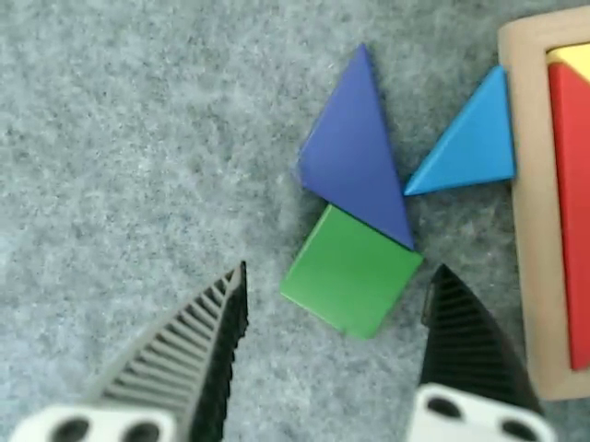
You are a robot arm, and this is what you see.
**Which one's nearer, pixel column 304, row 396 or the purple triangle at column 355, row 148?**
purple triangle at column 355, row 148

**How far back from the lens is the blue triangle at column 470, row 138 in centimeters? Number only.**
13.0

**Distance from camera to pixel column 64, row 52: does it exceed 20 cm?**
no

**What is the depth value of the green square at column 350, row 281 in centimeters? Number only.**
13.8

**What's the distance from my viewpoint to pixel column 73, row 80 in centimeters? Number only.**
14.6

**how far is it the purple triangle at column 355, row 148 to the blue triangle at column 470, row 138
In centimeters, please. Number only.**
3.6

